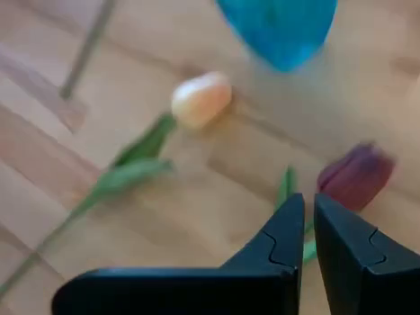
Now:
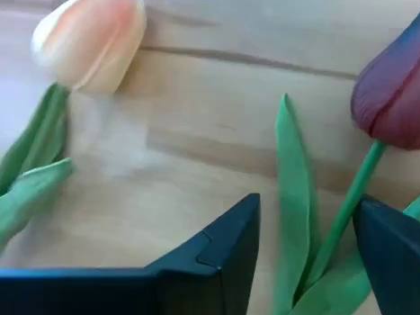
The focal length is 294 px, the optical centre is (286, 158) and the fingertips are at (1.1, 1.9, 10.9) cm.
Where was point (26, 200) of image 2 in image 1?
[136, 175]
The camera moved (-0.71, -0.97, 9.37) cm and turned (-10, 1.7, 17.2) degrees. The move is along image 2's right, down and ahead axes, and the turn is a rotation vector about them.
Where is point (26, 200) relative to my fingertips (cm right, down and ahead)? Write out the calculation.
Same point in image 1: (136, 175)
Lens distortion: small
With the camera's turn undone = (136, 175) rotated by (10, -1.7, -17.2) degrees = (130, 170)
Disparity in x = 130 - 26 = 104 px
Pixels from centre = 130 - 286 = -156 px
Depth = (focal length * move right - pixels from centre * move ahead) / disparity = (294 * (-0.71) - (-156) * 9.37) / 104 = (-208.74 - (-1461.72)) / 104 = 1252.98 / 104 = 12.0 cm
Right of the camera ≈ -10.8 cm
Down from the camera ≈ 1.7 cm
Offset = (right, down, depth) - fingertips = (-10.8, 1.7, 12.0) - (1.1, 1.9, 10.9) = (-11.9, -0.2, 1.1) cm
Between the fingers? no
